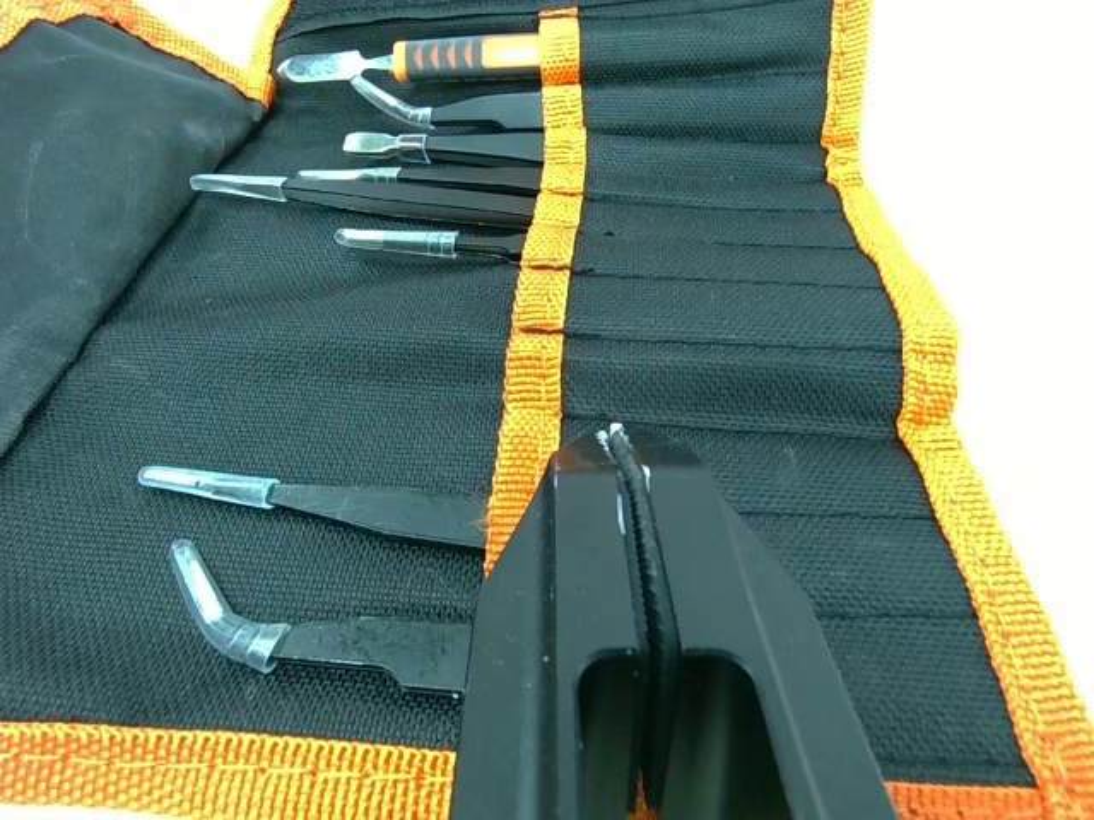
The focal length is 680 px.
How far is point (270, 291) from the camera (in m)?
0.141
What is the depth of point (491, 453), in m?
0.112
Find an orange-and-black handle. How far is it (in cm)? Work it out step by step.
Pixel: (496, 55)
Edge pixels: (393, 61), (536, 54)
Size in the image = √((536 − 393)² + (61 − 54)²) = 143 px
Physical size ≈ 3.8 cm
Depth = focal length × physical size ÷ size in the image = 680 × 3.8 ÷ 143 = 18.1 cm
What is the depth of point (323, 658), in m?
0.091
